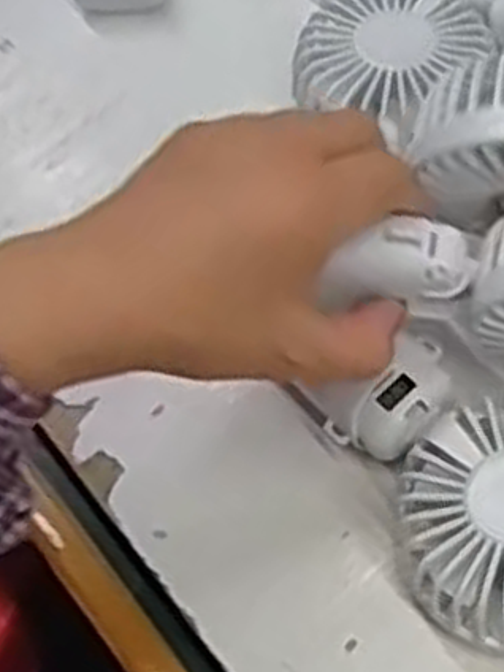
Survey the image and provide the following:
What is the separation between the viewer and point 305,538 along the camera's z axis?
0.45 metres

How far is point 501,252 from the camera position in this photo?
0.39 metres

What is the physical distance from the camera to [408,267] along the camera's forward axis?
15.37 inches

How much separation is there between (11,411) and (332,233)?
0.366 ft

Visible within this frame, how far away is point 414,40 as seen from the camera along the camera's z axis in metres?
0.50

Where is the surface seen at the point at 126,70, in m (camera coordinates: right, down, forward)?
(-0.059, -0.125, 0.572)

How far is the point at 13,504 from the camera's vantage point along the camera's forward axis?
1.250 ft

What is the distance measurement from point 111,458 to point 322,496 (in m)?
0.09

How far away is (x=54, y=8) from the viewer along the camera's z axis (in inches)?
23.04

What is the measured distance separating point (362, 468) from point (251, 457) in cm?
4.5

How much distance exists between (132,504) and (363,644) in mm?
105

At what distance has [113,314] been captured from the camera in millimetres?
362

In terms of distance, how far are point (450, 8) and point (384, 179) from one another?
15.0 centimetres

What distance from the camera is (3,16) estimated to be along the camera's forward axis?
594mm

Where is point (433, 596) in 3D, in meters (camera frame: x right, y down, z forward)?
(0.061, 0.087, 0.396)

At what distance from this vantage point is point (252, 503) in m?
0.46

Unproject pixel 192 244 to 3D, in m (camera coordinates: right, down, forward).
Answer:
(-0.018, -0.028, 0.365)
